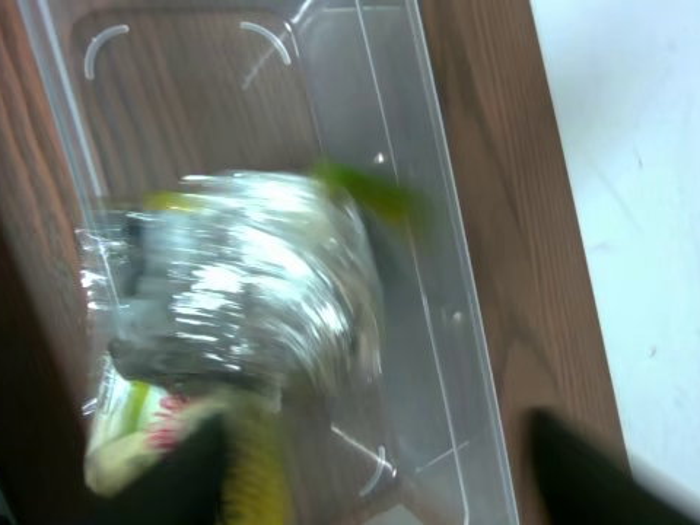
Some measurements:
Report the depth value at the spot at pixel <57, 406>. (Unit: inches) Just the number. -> 8.8
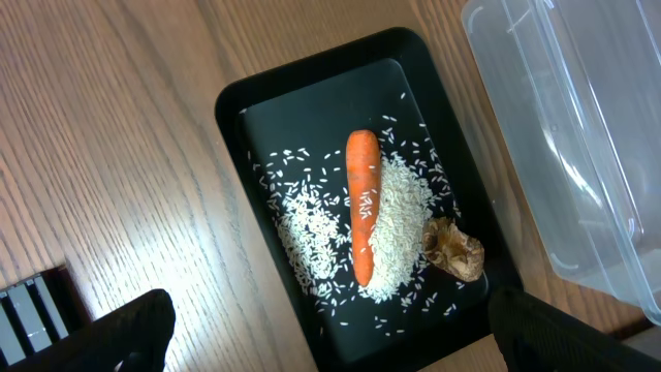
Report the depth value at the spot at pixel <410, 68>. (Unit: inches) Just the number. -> 12.4
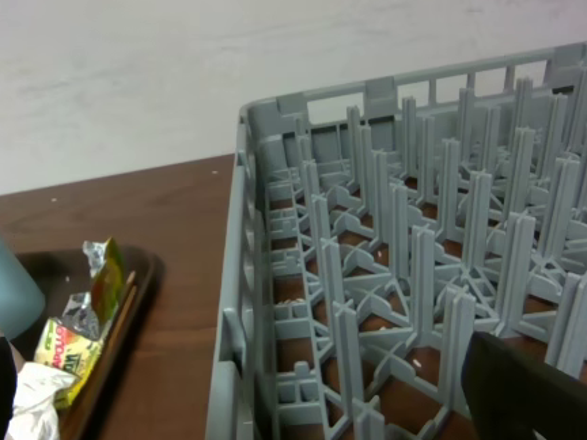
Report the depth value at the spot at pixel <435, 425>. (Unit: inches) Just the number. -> 9.3
